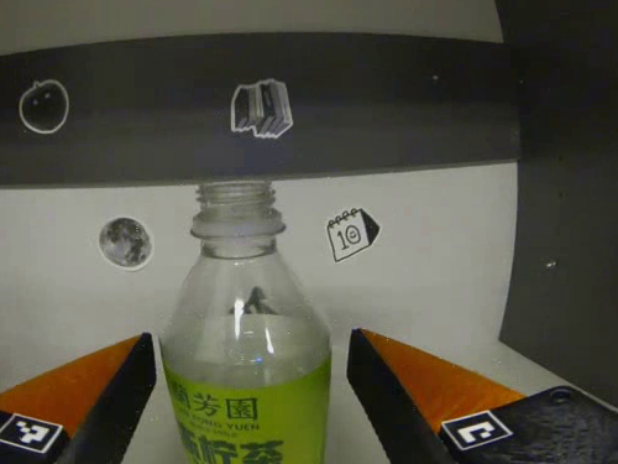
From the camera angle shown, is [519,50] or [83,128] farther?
[519,50]

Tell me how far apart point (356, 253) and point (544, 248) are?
14.7cm

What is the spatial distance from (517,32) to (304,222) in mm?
228

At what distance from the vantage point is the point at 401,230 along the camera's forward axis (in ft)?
0.85

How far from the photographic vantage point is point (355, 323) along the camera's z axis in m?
0.27

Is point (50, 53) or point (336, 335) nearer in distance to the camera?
point (50, 53)

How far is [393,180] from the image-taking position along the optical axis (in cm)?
24.9

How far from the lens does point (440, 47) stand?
237 mm

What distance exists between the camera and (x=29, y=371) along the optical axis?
226 mm

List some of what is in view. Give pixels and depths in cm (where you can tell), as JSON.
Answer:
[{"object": "dark band", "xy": [229, 108]}, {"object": "bottle", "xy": [246, 368], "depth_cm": 12.3}]

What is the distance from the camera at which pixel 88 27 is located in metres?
0.18

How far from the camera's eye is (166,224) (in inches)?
8.82

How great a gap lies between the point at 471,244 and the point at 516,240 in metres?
0.05

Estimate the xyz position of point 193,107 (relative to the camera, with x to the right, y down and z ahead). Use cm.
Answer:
(-6.5, -7.9, 20.9)

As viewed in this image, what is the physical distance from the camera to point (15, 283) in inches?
8.10

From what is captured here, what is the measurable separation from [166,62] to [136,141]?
0.181 ft

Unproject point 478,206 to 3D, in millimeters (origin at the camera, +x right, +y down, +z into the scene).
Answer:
(123, -17, 272)
